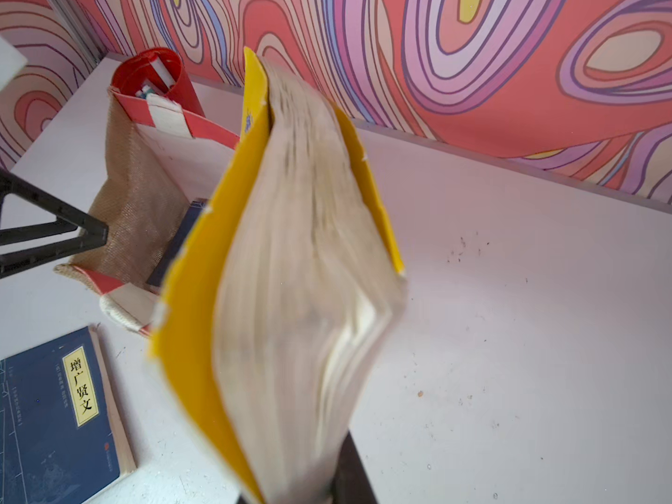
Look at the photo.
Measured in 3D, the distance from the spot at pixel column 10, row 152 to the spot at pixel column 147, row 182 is 50.8 cm.
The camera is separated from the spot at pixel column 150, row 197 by 37.0 cm.
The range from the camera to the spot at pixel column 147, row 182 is 35.5 cm.
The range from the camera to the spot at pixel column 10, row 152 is 58.5 cm.
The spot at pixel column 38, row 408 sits 38.0 cm from the camera.
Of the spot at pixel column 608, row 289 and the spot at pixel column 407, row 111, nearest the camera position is the spot at pixel column 608, row 289.
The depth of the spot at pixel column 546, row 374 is 44.7 cm.
